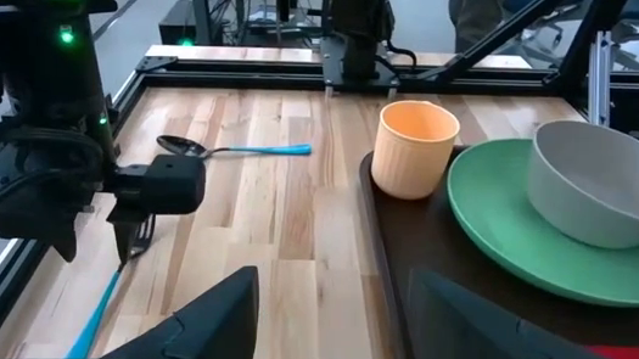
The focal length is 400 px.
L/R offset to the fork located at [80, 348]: left by 7.7 in
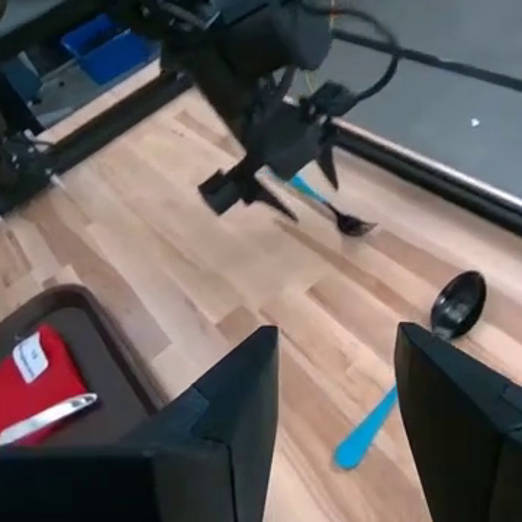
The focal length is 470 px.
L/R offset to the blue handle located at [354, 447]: right by 1.5 in
